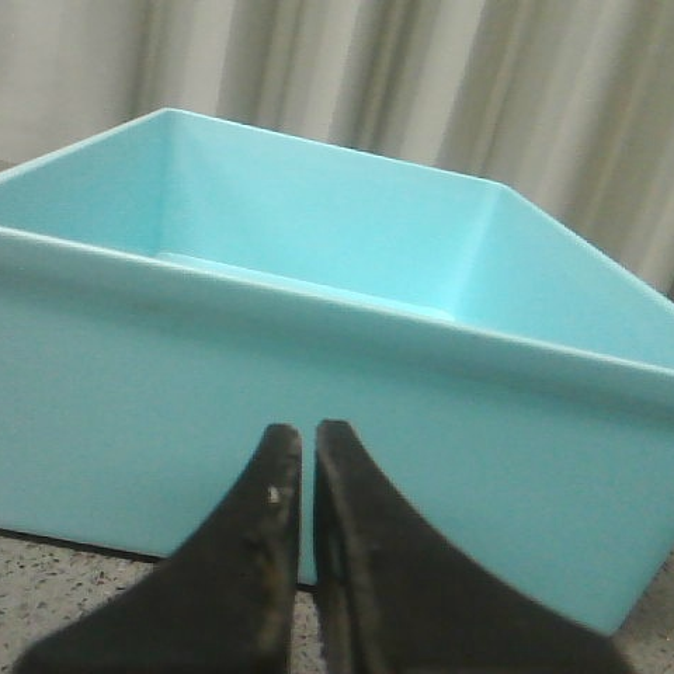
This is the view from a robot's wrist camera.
In the photo, the large turquoise-blue rectangular box at (180, 281) is found to the left of the gripper.
The tool-frame vertical offset from the gripper line to the large turquoise-blue rectangular box at (180, 281) comes out to 0.014 metres up.
The camera is separated from the large turquoise-blue rectangular box at (180, 281) by 0.183 metres.
